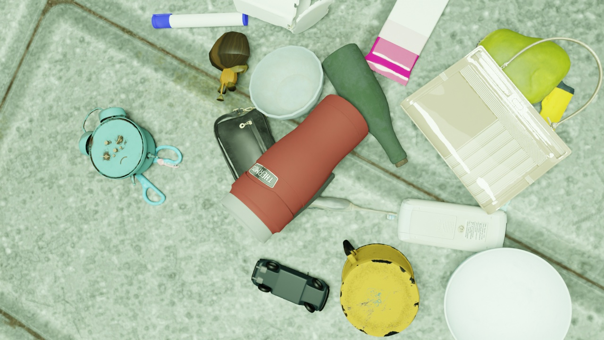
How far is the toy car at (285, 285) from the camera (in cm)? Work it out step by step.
Opposite edges: (253, 270), (327, 299)
Actual size across the view ≈ 11.3 cm
Apparent size = √((327 − 253)² + (299 − 270)²) = 79 px
Focal length ≈ 430 px
Depth = focal length × actual size / apparent size = 430 × 11.3 / 79 = 61.5 cm
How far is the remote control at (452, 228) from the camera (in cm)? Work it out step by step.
Opposite edges: (397, 219), (505, 233)
Actual size across the view ≈ 14.5 cm
Apparent size = √((505 − 397)² + (233 − 219)²) = 109 px
Depth = focal length × actual size / apparent size = 430 × 14.5 / 109 = 57.2 cm
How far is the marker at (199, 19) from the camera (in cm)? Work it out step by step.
Opposite edges: (151, 21), (248, 19)
Actual size across the view ≈ 14.1 cm
Apparent size = √((248 − 151)² + (21 − 19)²) = 97 px
Depth = focal length × actual size / apparent size = 430 × 14.1 / 97 = 62.5 cm
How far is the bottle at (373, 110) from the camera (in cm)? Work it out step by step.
Opposite edges: (335, 50), (403, 165)
Actual size across the view ≈ 17.9 cm
Apparent size = √((403 − 335)² + (165 − 50)²) = 134 px
Depth = focal length × actual size / apparent size = 430 × 17.9 / 134 = 57.4 cm
